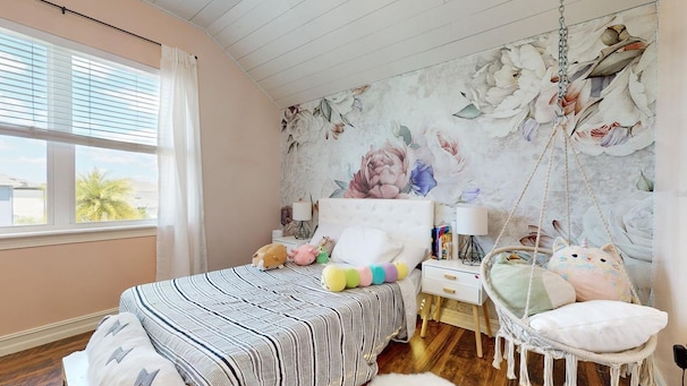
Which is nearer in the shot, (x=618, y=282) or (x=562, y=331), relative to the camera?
(x=562, y=331)

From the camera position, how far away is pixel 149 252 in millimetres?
2769

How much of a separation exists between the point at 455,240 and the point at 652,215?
4.17 ft

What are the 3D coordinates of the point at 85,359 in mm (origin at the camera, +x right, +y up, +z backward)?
(-1385, -896, -1504)

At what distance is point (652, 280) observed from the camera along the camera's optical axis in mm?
1780

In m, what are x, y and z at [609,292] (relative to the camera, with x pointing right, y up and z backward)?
(1.42, -0.53, -1.43)

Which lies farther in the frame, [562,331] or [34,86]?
[34,86]

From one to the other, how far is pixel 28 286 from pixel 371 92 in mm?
3445

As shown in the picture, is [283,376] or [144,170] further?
[144,170]

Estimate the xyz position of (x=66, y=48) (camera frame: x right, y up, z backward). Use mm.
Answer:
(-2282, 1196, -2313)

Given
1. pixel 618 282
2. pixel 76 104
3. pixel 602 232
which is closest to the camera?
pixel 618 282

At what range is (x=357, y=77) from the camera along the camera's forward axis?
307cm

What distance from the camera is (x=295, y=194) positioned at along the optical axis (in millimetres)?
3894

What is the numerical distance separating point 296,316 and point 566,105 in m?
2.44

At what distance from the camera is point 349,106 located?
10.8 feet

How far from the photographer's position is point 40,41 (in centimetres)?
221

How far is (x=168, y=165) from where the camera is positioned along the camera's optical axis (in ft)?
9.19

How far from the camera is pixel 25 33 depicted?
213 centimetres

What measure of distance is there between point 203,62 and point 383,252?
2.88m

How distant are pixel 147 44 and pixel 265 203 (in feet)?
6.97

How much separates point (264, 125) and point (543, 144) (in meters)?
3.18

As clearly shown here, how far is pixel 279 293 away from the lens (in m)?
1.93

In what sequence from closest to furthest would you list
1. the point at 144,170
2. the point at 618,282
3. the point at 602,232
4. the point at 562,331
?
the point at 562,331 < the point at 618,282 < the point at 602,232 < the point at 144,170
